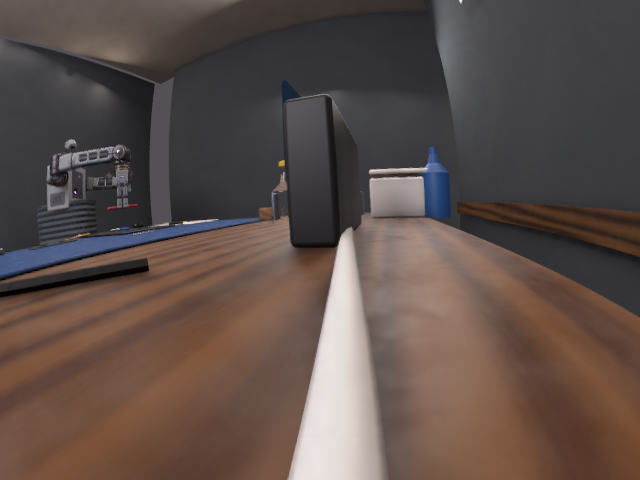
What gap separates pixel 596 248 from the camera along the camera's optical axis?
0.33 metres

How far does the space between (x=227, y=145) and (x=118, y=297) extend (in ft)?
7.89

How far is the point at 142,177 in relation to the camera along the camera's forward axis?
8.439 ft

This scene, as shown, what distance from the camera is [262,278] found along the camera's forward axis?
176 mm

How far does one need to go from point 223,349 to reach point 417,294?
99mm

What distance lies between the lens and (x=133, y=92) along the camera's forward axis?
7.190ft

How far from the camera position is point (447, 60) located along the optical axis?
1.26 meters

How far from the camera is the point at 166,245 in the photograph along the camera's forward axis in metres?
0.40

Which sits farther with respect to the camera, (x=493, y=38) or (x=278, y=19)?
(x=278, y=19)

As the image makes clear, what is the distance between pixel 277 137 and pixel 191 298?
7.130 feet

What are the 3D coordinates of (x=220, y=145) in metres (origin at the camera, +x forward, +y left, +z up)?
(2.227, 0.974, 0.925)

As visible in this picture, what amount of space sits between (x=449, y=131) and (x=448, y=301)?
208.0 cm

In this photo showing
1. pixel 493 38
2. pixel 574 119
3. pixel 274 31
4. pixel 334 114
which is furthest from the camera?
pixel 274 31

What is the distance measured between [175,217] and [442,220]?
8.752ft

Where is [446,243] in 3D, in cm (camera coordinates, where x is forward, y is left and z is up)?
(26.7, -14.6, -0.4)

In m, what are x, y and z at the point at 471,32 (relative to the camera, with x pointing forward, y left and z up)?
(0.781, -0.744, 1.019)

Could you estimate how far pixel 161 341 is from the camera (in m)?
0.08

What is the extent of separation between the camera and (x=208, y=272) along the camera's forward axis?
198mm

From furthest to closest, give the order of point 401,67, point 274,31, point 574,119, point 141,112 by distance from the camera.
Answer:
1. point 141,112
2. point 274,31
3. point 401,67
4. point 574,119

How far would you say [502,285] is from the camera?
4.75 inches

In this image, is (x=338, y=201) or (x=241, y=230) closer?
(x=338, y=201)

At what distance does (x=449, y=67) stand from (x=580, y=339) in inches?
73.34

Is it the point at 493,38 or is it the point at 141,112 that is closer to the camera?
the point at 493,38
